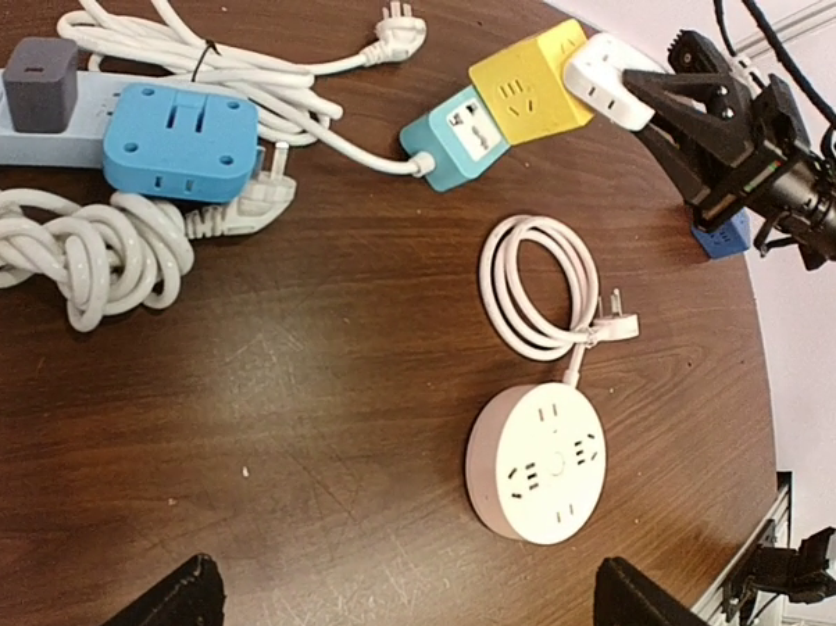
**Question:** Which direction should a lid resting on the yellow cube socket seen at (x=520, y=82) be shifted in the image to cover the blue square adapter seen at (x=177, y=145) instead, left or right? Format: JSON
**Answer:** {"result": "left"}

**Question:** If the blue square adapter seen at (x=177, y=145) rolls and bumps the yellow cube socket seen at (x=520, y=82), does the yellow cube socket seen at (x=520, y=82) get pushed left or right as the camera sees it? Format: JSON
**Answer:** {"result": "right"}

